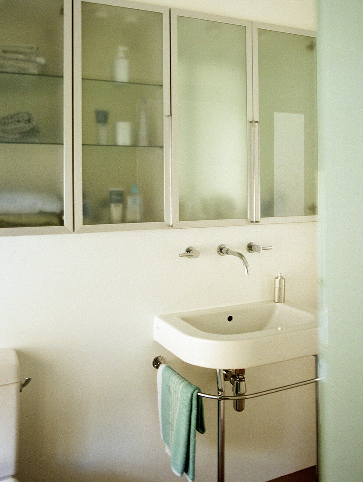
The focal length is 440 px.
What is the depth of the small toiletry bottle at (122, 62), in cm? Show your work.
Edge pixels: (121, 46), (121, 82)
Real size ≈ 13.6 cm
Size in pixels = 82 - 46 = 36 px
Distance = focal length · real size / size in pixels = 440 · 13.6 / 36 = 166.2 cm
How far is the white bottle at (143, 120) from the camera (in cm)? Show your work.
Edge pixels: (142, 100), (142, 146)
Real size ≈ 18.0 cm
Size in pixels = 146 - 100 = 46 px
Distance = focal length · real size / size in pixels = 440 · 18.0 / 46 = 172.2 cm
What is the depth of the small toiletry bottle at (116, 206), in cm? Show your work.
Edge pixels: (116, 188), (116, 223)
Real size ≈ 13.3 cm
Size in pixels = 223 - 188 = 35 px
Distance = focal length · real size / size in pixels = 440 · 13.3 / 35 = 167.2 cm
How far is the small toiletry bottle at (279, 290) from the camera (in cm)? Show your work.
Edge pixels: (280, 273), (279, 303)
Real size ≈ 13.8 cm
Size in pixels = √((280 - 279)² + (303 - 273)²) = 30 px
Distance = focal length · real size / size in pixels = 440 · 13.8 / 30 = 202.4 cm
